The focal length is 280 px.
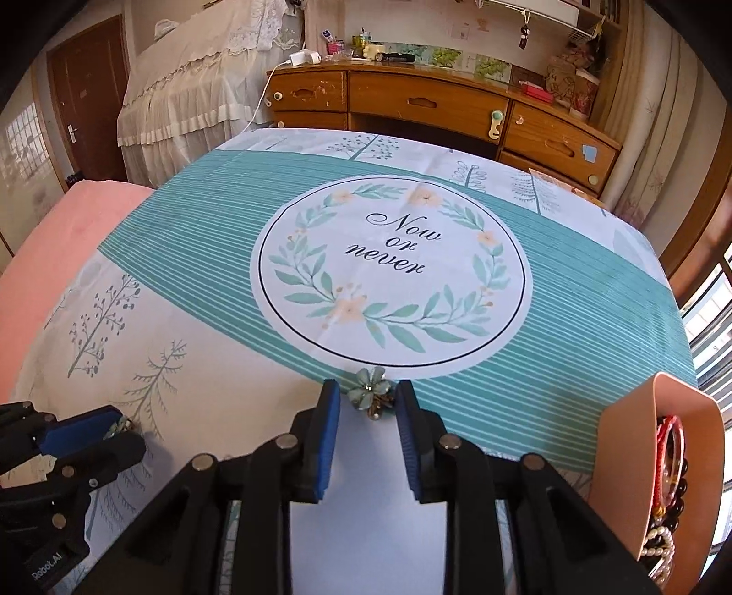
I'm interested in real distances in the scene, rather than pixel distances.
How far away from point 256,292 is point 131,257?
16.3cm

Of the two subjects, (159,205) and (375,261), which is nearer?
(375,261)

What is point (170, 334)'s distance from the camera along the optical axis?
146 mm

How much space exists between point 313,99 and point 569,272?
961mm

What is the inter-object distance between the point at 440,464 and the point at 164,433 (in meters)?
0.137

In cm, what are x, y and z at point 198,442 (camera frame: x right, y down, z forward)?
(-8.4, 7.0, 10.7)

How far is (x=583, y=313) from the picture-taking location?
0.159m

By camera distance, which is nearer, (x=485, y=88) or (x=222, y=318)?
(x=222, y=318)

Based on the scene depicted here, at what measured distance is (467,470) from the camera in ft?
0.207

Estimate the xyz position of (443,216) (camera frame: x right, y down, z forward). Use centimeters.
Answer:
(6.4, -6.8, 21.9)

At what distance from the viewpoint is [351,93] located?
73.0 centimetres

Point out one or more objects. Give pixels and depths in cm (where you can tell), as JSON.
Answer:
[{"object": "pink cushion", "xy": [59, 256]}, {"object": "wooden desk", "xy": [435, 110], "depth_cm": 66.7}, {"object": "pink tray", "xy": [627, 450]}]

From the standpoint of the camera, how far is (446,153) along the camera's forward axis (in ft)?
1.019

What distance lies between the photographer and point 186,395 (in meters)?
0.122

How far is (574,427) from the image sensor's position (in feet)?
0.362

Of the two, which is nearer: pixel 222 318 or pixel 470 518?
pixel 470 518

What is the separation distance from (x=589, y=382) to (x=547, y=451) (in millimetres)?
57

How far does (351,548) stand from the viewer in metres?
0.081
